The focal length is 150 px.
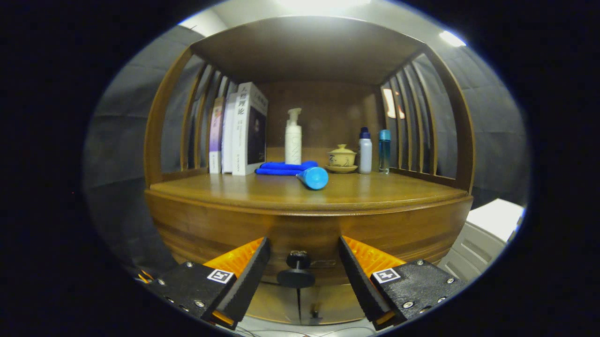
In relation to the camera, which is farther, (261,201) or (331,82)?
(331,82)

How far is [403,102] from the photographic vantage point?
309 mm

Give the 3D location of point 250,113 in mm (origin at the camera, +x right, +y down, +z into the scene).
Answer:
(-132, -171, 332)

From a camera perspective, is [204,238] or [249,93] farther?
[249,93]

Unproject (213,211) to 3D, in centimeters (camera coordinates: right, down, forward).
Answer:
(-10.2, 4.8, 14.8)

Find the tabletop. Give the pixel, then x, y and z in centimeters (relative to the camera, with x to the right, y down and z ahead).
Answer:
(365, 189), at (8.8, 2.5, 20.7)

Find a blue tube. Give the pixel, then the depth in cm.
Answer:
[313,177], 21.1 cm

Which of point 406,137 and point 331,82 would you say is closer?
point 406,137

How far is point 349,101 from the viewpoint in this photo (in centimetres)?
45.9

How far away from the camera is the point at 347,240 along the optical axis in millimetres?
137

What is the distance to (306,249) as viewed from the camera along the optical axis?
5.75 inches

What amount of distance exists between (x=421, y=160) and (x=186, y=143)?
0.536m

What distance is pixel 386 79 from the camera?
0.364m

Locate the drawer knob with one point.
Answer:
(296, 272)

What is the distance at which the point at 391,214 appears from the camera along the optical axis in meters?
0.141

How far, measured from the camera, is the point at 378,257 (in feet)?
0.309

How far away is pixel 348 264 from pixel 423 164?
0.313 m

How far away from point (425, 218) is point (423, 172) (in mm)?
191

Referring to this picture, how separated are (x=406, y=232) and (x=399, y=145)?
323 mm

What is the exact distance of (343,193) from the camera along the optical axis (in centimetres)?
19.2
